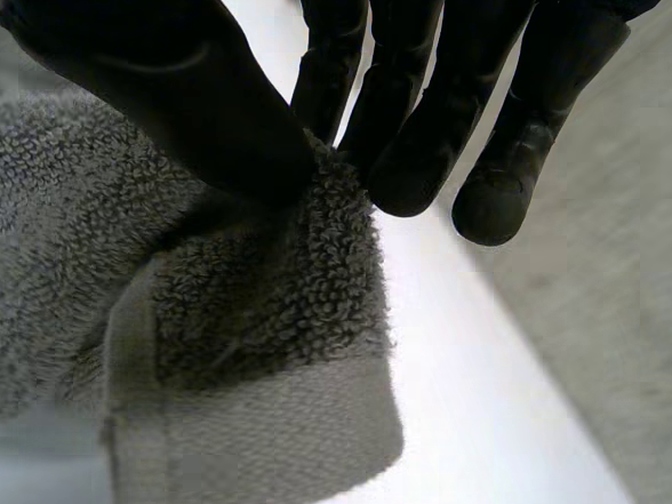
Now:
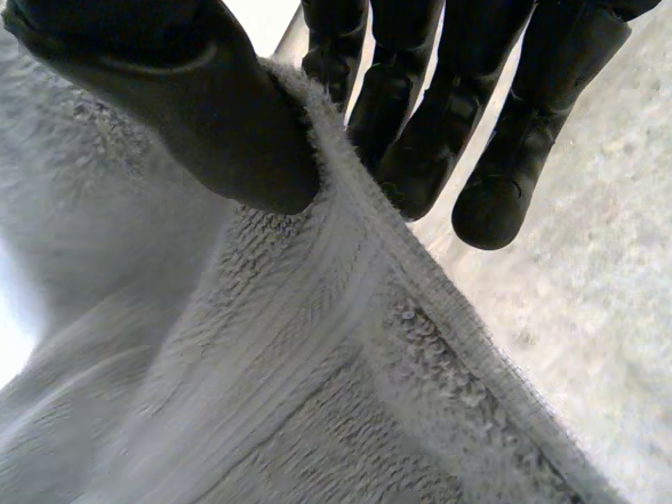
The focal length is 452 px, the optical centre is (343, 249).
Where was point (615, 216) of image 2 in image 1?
[654, 167]
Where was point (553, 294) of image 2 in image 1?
[578, 239]
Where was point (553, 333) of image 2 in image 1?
[571, 276]
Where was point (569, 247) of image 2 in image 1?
[602, 194]
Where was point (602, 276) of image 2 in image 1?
[631, 224]
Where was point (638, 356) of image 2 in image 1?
[652, 303]
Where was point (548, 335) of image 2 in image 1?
[565, 278]
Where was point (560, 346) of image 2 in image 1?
[576, 290]
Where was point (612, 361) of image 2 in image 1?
[625, 307]
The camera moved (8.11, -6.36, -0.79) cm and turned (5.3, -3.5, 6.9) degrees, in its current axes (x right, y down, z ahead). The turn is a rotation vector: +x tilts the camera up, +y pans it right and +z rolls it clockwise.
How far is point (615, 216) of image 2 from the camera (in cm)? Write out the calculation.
In image 1: (654, 167)
Lens distortion: small
Corrected for the turn = (654, 167) rotated by (-5.3, 3.5, -6.9) degrees = (681, 168)
Parallax in x = 681 - 615 = 66 px
Pixels from centre = 681 - 343 = 338 px
Depth = (focal length × move right - pixels from centre × move ahead) / parallax = (452 × 8.11 - 338 × (-0.79)) / 66 = (3665.72 - (-267.02)) / 66 = 3932.74 / 66 = 59.6 cm
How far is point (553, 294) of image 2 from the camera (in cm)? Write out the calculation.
In image 1: (578, 239)
Lens distortion: small
Corrected for the turn = (578, 239) rotated by (-5.3, 3.5, -6.9) degrees = (614, 250)
Parallax in x = 614 - 553 = 61 px
Pixels from centre = 614 - 343 = 271 px
Depth = (focal length × move right - pixels from centre × move ahead) / parallax = (452 × 8.11 - 271 × (-0.79)) / 61 = (3665.72 - (-214.09)) / 61 = 3879.81 / 61 = 63.6 cm
